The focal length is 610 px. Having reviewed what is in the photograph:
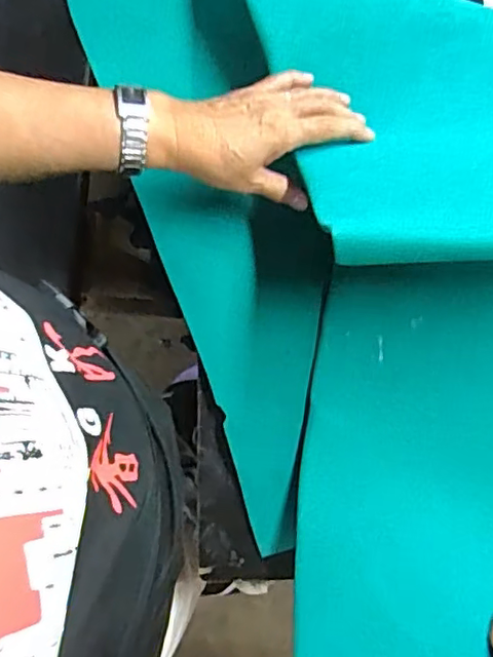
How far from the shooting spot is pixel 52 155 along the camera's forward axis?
41.1cm

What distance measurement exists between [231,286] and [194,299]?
0.03 m

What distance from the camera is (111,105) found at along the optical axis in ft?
1.41

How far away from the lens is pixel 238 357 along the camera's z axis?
0.53 meters

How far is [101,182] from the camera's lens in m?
1.27

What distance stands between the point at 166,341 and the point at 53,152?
89.4cm

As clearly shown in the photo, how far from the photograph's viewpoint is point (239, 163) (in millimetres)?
456

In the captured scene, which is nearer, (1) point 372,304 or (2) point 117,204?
(1) point 372,304

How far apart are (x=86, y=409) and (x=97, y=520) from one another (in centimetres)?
5.5

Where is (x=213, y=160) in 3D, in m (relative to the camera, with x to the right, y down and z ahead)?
(-0.024, -0.124, 0.450)

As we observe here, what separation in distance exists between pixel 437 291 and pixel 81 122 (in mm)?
307

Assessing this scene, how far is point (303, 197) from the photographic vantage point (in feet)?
1.63

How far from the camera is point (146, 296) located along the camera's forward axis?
1.06m

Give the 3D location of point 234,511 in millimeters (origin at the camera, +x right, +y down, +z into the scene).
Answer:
(-9, 154, 519)

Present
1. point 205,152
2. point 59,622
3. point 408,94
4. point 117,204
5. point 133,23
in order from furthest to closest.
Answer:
point 117,204 → point 133,23 → point 408,94 → point 205,152 → point 59,622

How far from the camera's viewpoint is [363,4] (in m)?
0.51

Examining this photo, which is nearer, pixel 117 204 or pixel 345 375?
pixel 345 375

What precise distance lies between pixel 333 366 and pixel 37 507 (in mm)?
329

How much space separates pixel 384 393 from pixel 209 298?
17.2 centimetres

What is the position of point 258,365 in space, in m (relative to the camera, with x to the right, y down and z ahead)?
(0.011, 0.032, 0.530)

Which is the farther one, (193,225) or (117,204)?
(117,204)

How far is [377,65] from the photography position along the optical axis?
50.9 cm

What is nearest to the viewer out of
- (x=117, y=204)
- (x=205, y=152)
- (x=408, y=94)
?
(x=205, y=152)
